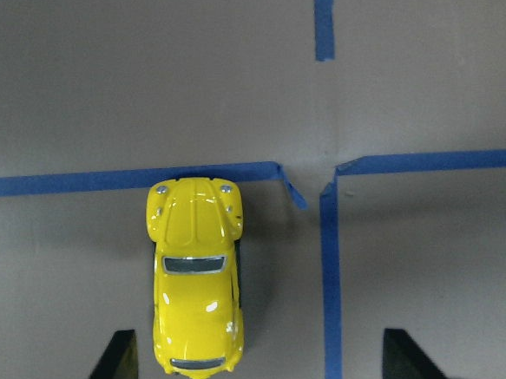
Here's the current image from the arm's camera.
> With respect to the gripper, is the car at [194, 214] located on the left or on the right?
left
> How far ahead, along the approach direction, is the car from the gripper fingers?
around 1.6 inches
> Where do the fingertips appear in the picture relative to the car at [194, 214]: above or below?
below
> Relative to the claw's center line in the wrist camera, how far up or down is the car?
up by 1.6 inches
